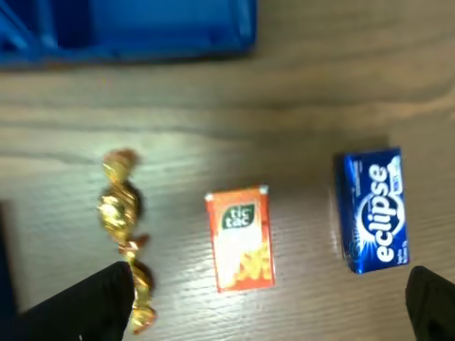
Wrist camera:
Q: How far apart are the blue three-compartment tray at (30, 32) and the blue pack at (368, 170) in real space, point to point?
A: Best guess: 18 centimeters.
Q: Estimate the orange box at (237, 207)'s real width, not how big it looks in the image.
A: About 3 centimeters across.
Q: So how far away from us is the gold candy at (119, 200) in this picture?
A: Close to 18 centimeters.
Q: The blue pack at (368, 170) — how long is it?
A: Maybe 7 centimeters.
